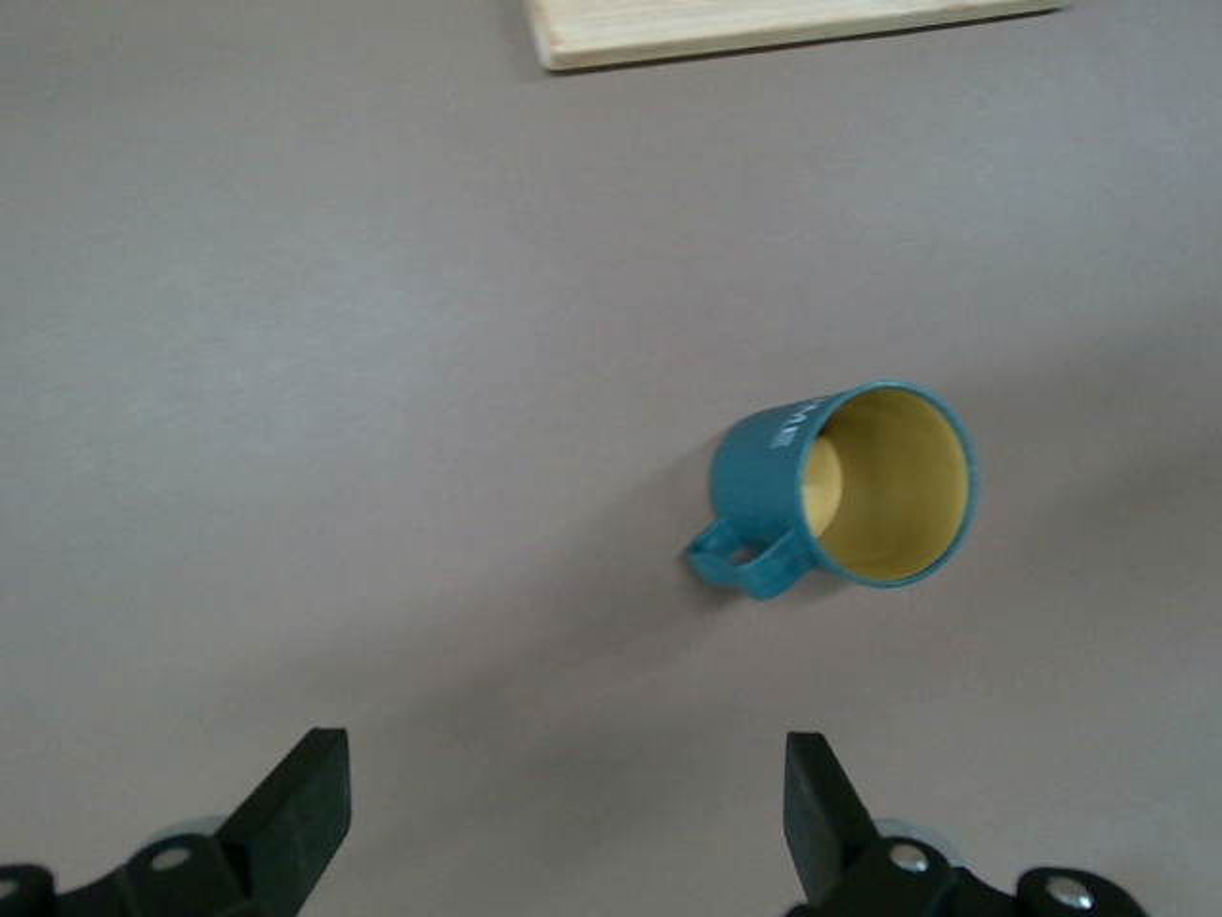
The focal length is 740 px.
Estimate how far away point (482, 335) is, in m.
0.340
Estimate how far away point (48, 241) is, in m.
0.292
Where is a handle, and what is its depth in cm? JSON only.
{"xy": [783, 562], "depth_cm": 29.4}
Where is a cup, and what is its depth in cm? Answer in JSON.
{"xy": [850, 486], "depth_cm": 36.3}
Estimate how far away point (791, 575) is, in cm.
29.4
